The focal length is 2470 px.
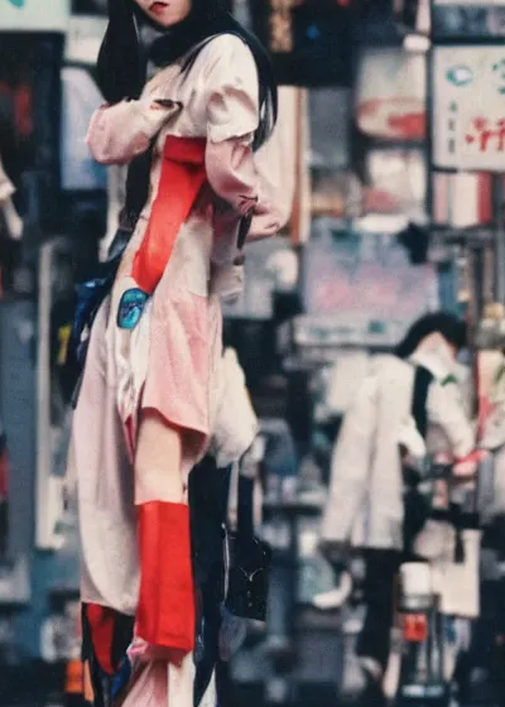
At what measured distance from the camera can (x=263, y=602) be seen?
461cm

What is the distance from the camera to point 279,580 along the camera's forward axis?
41.7 ft

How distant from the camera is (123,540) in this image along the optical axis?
442 cm

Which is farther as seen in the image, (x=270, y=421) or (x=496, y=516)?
(x=270, y=421)

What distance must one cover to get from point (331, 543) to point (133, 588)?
6.06 m

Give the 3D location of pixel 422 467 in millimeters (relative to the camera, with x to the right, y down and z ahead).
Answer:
(677, 456, 9859)

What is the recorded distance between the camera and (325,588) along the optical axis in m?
12.7

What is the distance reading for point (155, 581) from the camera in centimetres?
426

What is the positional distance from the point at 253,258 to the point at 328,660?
2107mm

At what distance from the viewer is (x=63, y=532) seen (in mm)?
11835

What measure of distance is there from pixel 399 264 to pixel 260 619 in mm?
8362

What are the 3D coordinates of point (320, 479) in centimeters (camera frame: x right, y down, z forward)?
(35, 66, 1292)

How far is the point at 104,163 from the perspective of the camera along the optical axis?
15.0 feet

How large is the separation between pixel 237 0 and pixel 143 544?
307 inches

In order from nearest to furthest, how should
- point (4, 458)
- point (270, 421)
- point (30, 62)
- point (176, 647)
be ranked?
1. point (176, 647)
2. point (4, 458)
3. point (30, 62)
4. point (270, 421)

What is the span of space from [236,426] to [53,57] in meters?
6.42

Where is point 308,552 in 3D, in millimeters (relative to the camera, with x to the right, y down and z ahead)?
(291, 1029, 12779)

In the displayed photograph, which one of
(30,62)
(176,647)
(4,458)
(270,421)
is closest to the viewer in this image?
(176,647)

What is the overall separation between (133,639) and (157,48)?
1117mm

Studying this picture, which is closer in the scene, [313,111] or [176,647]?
[176,647]

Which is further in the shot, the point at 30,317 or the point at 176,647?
the point at 30,317

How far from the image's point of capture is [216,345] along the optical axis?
4526 mm

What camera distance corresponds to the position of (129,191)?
180 inches
